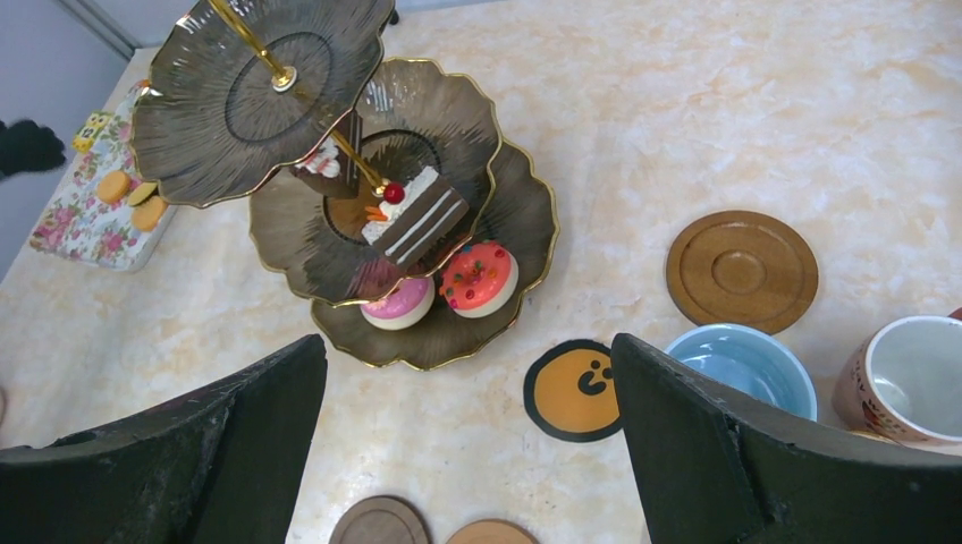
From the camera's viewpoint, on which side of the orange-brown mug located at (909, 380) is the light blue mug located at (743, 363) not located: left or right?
Right.

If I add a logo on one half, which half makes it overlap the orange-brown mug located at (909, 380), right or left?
Right.

